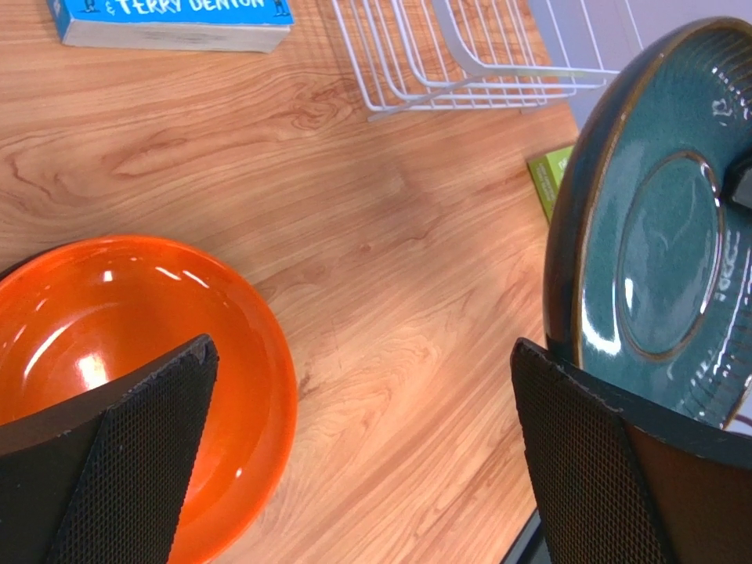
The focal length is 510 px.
If you cut the picture in two and binned the half with the part of the orange plate at pixel 111,298, which half, left or right, did you bin? left
If the photo were flipped horizontally, which side would the orange plate at pixel 111,298 be on, right or left? right
